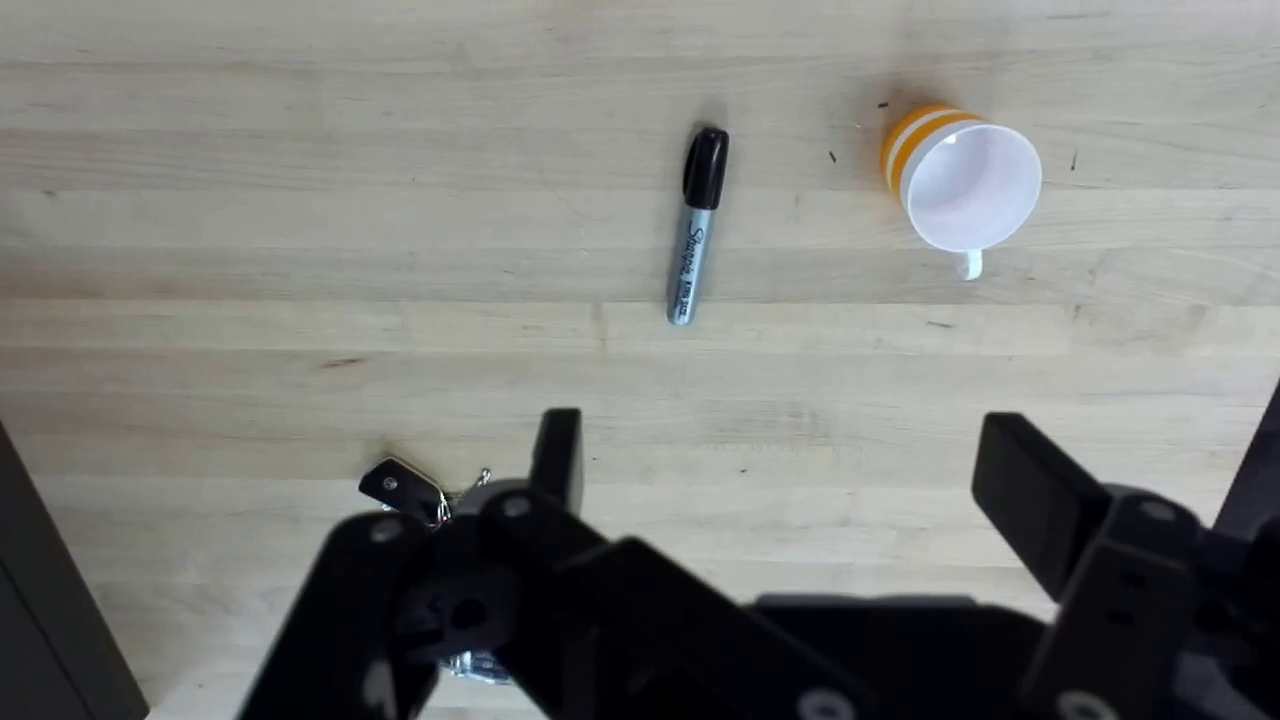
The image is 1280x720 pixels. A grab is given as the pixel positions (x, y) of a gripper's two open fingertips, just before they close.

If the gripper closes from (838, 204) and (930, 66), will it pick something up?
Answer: No

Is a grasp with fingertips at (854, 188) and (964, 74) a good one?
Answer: No

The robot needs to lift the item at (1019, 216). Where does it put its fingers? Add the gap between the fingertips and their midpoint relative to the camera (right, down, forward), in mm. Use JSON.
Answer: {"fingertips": [[905, 237], [1014, 116]], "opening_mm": 90, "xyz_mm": [192, -112, 451]}

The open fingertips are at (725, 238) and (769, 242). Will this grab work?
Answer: No

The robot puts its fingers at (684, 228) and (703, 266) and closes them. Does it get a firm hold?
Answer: No

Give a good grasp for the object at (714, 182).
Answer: [[669, 226], [725, 232]]

